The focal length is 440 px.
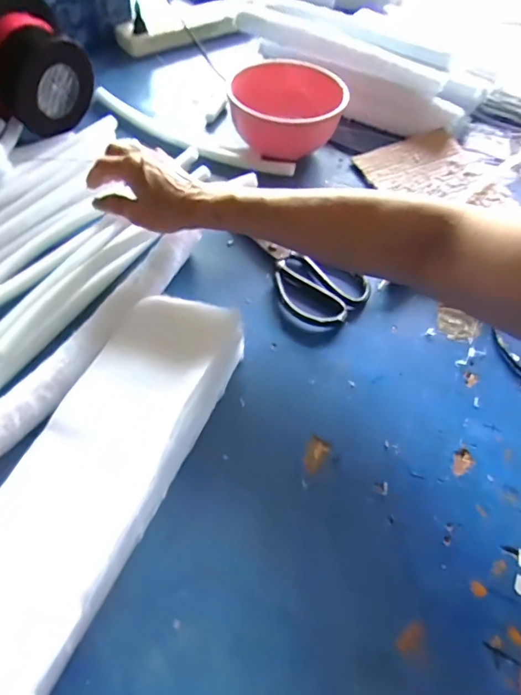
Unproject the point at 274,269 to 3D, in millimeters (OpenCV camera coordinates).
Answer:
(14, -83, 466)

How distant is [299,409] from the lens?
15.11 inches

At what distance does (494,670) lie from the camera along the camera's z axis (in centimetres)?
28.3

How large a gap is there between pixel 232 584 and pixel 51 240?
0.357 m

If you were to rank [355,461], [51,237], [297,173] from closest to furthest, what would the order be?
[355,461] < [51,237] < [297,173]

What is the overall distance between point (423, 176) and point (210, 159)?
0.276 m

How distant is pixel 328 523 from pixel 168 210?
30.0cm

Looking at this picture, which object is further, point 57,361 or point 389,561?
point 57,361

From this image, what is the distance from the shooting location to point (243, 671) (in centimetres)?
28.0

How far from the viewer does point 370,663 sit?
283 millimetres

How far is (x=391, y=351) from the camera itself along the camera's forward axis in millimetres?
423

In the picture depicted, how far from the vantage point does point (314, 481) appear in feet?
1.146

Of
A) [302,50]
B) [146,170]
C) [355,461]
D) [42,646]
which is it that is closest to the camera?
[42,646]

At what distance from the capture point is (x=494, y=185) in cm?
54.4

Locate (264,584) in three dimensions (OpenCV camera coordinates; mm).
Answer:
(3, 166, 308)

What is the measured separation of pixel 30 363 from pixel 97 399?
103 millimetres

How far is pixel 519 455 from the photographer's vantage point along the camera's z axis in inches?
14.38

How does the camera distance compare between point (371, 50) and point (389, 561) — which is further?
point (371, 50)

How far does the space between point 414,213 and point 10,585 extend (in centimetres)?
38.0

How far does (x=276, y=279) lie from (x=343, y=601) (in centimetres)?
29.3

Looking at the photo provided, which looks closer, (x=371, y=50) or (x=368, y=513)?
(x=368, y=513)

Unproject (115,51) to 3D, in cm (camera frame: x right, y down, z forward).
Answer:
(-24.0, -48.9, 72.6)

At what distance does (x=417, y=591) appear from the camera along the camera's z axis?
1.006ft
